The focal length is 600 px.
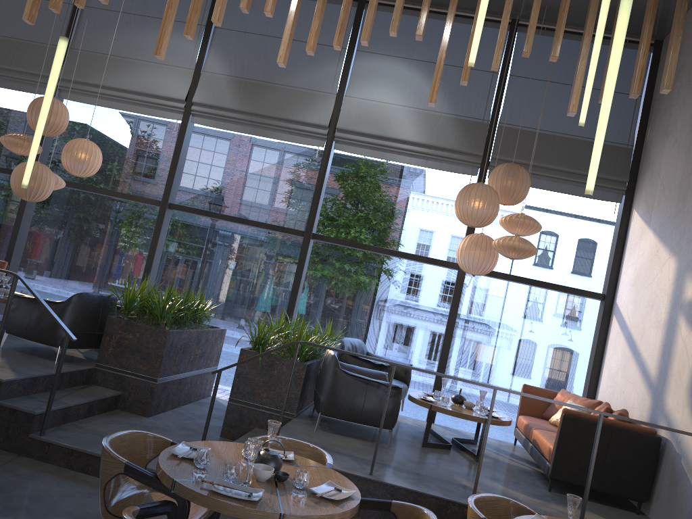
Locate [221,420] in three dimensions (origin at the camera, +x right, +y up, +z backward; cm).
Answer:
(-139, -179, -667)

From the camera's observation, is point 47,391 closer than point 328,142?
Yes

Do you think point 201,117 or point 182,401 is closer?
point 182,401

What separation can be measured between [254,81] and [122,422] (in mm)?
4850

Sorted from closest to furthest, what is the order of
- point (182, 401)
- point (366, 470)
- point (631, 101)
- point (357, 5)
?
point (366, 470) → point (182, 401) → point (631, 101) → point (357, 5)

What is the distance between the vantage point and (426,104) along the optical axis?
7942mm

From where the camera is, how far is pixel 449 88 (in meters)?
7.94

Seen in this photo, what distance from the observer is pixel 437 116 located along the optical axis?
790cm

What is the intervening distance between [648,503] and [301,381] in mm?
3275

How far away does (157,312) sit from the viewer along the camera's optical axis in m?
6.24

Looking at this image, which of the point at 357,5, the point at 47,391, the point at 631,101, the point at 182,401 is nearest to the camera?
the point at 47,391

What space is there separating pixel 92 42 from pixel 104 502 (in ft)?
24.6

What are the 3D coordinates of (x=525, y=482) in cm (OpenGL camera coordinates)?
(162, -201, -540)

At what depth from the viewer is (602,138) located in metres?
2.86

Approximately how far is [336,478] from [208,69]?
6.58 m

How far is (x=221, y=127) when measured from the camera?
829 centimetres

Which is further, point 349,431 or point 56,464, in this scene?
point 349,431

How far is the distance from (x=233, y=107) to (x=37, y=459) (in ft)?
16.8

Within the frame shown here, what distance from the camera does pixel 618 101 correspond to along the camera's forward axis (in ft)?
25.1

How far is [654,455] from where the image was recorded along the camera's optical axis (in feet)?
16.7

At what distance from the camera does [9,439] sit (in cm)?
480

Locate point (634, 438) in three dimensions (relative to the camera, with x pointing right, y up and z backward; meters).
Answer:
(2.45, -1.52, -5.10)

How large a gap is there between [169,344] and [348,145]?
11.6 ft
